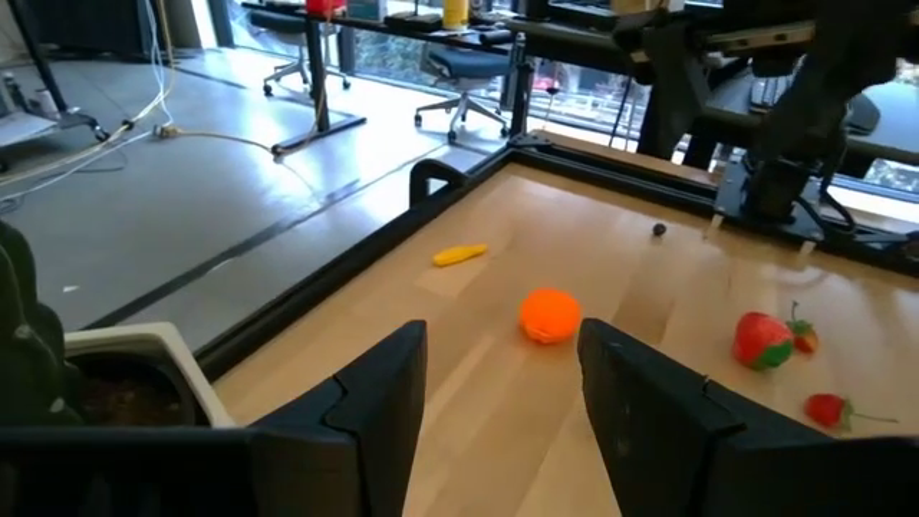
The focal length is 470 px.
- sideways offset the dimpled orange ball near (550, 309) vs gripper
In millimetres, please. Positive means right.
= 65
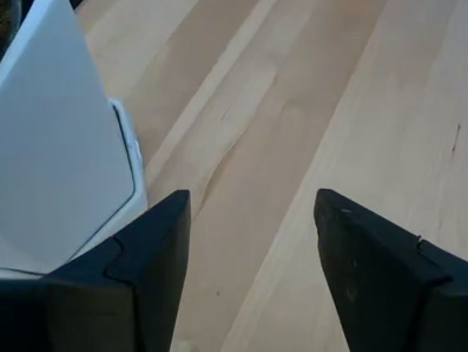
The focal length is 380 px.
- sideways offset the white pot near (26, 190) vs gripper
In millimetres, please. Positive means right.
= -80
